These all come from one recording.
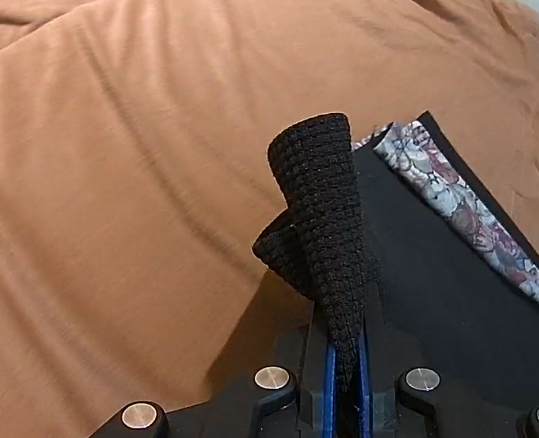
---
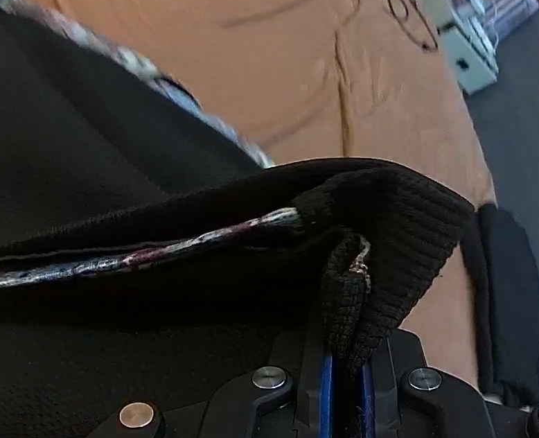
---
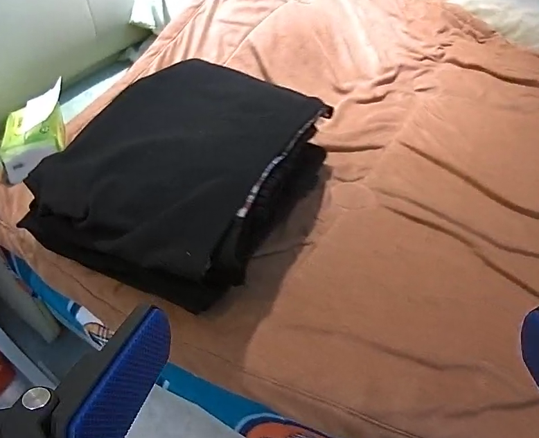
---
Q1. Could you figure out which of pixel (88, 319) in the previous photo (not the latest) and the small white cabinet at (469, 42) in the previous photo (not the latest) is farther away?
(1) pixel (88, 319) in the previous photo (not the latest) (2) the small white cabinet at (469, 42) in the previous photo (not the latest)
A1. (2)

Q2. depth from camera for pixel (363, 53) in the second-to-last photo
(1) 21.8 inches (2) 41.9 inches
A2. (1)

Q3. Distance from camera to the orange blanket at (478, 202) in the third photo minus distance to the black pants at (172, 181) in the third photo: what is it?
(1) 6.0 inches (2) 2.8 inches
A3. (1)

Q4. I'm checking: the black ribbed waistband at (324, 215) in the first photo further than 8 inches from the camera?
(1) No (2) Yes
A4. (1)

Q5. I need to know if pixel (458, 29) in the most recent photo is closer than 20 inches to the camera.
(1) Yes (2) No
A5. (2)

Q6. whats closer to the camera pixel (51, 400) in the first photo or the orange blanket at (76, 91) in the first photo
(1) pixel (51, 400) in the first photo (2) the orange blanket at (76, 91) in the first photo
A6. (1)

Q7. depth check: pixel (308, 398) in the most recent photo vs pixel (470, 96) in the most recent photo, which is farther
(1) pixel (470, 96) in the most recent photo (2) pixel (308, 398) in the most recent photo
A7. (1)

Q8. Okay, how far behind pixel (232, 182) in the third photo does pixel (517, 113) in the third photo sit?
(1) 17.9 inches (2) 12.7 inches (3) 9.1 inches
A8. (2)

